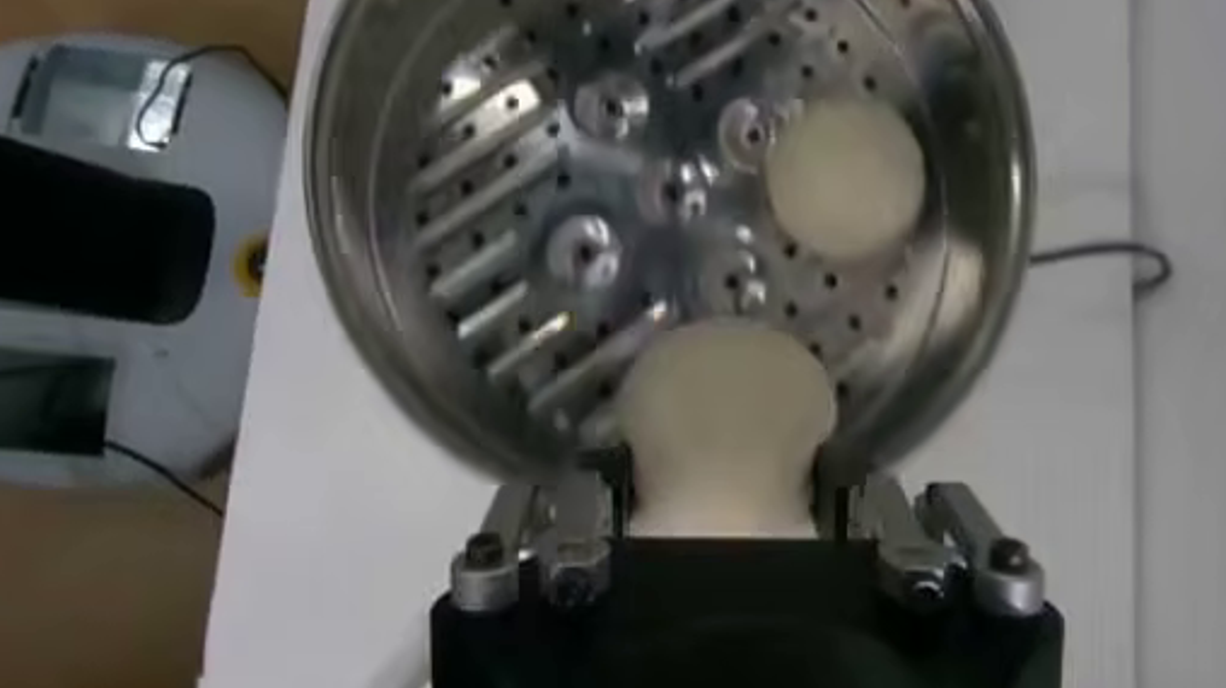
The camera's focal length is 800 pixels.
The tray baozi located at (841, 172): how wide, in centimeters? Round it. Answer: 7 centimeters
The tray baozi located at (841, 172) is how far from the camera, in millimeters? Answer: 360 millimeters
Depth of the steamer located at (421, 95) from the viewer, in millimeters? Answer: 379 millimeters
